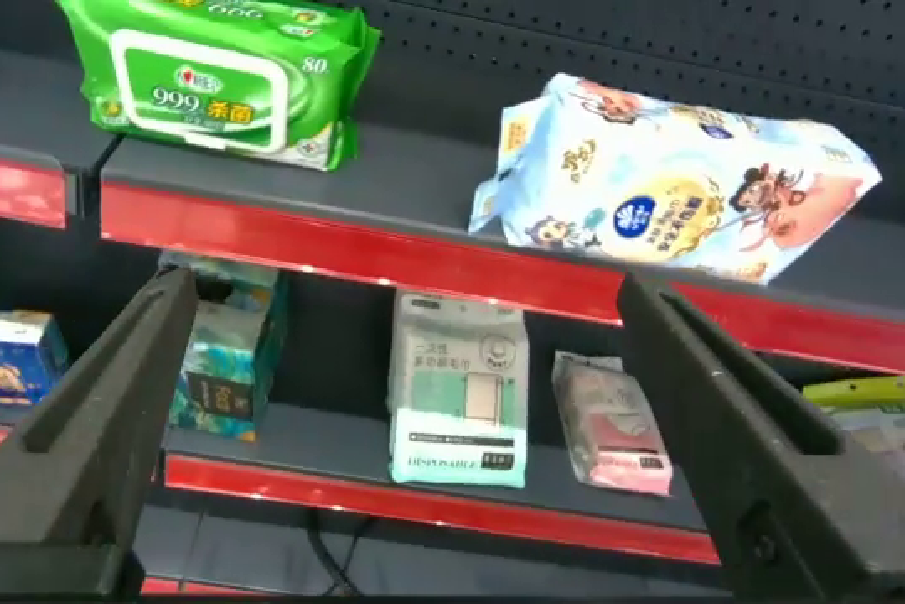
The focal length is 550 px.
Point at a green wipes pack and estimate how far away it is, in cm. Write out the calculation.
Location: (220, 74)
Opposite edges: (77, 46), (356, 93)
Size in the image = √((356 - 77)² + (93 - 46)²) = 283 px
Real size ≈ 18.4 cm
Depth = focal length · real size / size in the image = 550 · 18.4 / 283 = 35.8 cm
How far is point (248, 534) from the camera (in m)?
0.92
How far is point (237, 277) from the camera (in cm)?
59.7
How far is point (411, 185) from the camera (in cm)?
42.2
